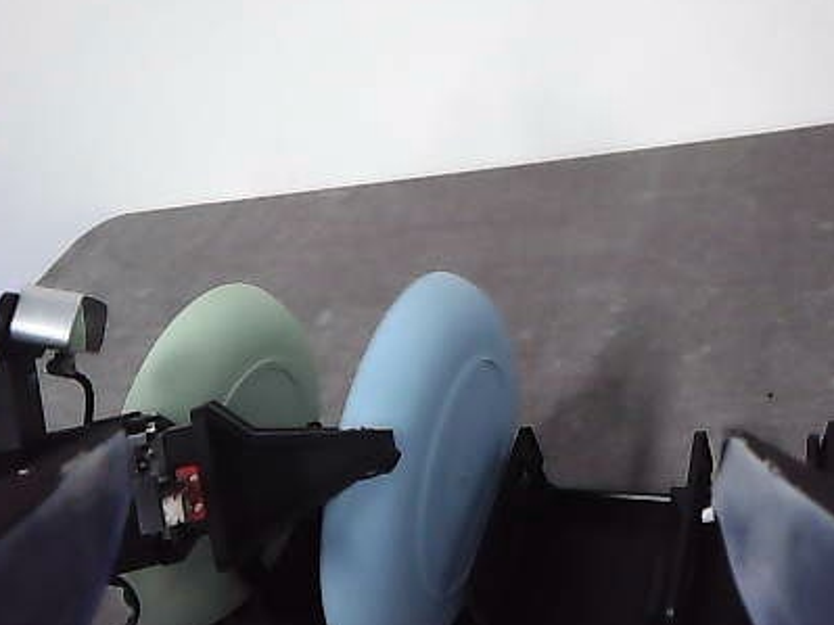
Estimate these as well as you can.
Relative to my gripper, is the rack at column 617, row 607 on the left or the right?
Right, as far as I can tell.

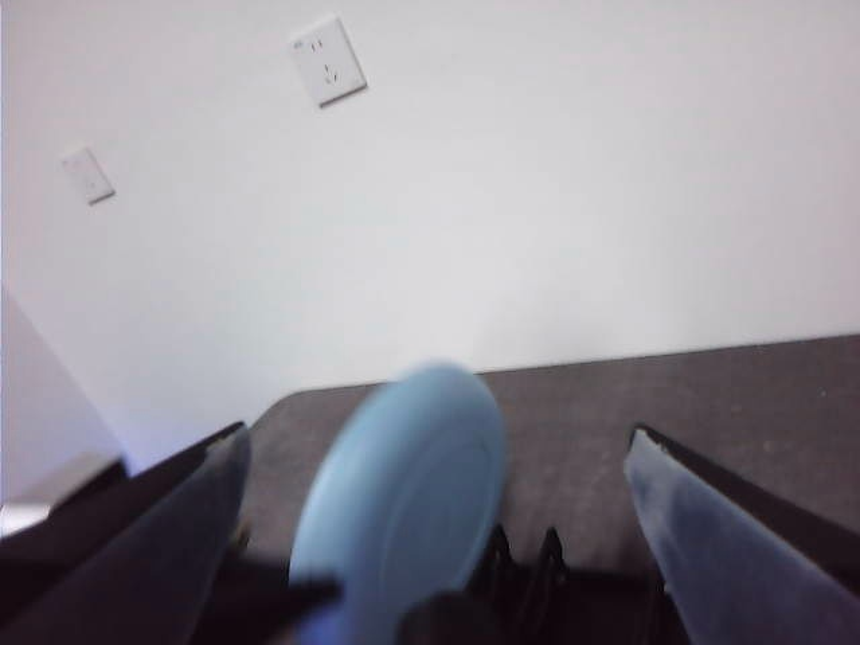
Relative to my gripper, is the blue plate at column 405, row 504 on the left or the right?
Left, as far as I can tell.

